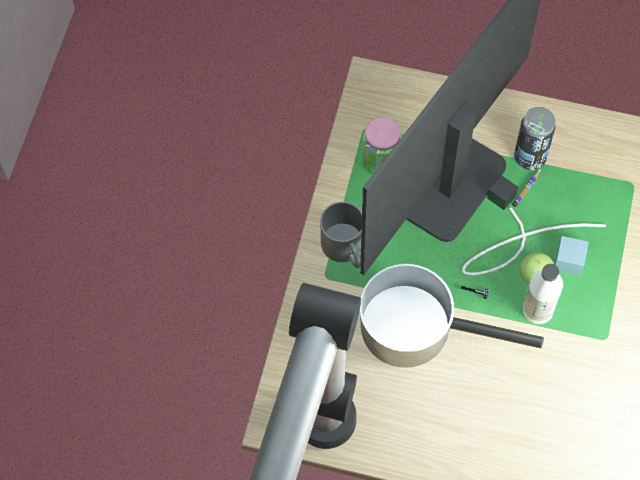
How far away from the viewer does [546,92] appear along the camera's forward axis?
3.86 metres

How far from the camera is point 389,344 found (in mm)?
2686

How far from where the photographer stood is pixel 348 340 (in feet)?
7.11

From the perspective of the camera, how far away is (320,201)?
9.238 feet

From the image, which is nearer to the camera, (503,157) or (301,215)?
(503,157)

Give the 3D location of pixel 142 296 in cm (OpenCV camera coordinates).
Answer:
(-44.5, 14.2, 362.8)

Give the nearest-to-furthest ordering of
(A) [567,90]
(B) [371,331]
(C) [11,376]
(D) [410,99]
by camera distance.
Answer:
1. (B) [371,331]
2. (D) [410,99]
3. (C) [11,376]
4. (A) [567,90]

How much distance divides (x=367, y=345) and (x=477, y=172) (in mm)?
422

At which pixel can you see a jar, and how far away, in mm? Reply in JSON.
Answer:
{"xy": [379, 141], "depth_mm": 2732}

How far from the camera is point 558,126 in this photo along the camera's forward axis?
9.441 feet

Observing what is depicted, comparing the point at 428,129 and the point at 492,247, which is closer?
the point at 428,129

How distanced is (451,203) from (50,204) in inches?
52.63

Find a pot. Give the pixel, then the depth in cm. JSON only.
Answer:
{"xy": [417, 317], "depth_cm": 270.8}

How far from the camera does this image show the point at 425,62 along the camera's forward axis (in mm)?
3901

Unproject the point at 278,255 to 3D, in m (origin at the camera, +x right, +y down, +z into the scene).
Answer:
(-0.105, 0.039, 3.670)

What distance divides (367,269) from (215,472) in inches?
38.92

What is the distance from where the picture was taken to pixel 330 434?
2.58 meters

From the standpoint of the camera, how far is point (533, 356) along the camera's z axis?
2.68 m

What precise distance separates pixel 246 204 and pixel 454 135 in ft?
4.03
